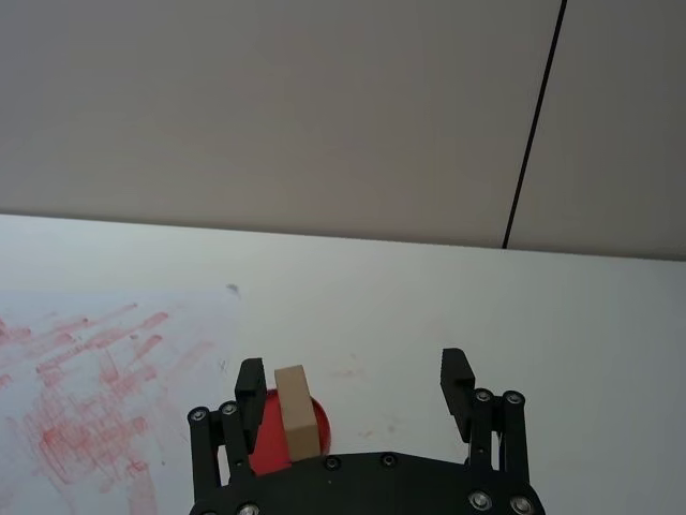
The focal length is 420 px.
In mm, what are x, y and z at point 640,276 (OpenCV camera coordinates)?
(280, 18, 392)

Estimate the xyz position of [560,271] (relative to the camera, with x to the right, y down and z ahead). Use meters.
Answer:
(0.208, 0.014, 0.400)

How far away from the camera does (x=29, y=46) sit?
379 millimetres

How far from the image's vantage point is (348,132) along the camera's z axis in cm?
38.7

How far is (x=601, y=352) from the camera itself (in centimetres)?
32.5

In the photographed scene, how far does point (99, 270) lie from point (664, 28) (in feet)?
1.671

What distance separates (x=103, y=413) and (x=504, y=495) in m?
0.267

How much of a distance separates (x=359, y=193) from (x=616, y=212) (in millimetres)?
245

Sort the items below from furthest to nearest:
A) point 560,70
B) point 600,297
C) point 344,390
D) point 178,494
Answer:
point 600,297 → point 560,70 → point 344,390 → point 178,494

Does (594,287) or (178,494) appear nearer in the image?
(178,494)

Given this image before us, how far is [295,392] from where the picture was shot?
240 millimetres

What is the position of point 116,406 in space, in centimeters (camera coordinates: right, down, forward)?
(-15.1, 9.9, 28.0)

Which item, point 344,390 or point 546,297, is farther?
point 546,297

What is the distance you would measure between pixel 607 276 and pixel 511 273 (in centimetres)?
8.9

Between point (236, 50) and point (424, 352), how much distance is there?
0.295m

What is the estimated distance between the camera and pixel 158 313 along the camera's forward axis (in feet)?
1.167

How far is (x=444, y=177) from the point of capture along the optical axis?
400 millimetres

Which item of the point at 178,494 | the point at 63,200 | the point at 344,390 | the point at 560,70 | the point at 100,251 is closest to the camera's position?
the point at 178,494

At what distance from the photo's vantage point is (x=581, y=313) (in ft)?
1.177

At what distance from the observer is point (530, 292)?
0.380 m

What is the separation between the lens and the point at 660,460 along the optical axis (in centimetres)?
25.8

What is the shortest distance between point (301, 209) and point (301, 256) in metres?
0.054

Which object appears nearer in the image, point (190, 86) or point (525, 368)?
point (525, 368)
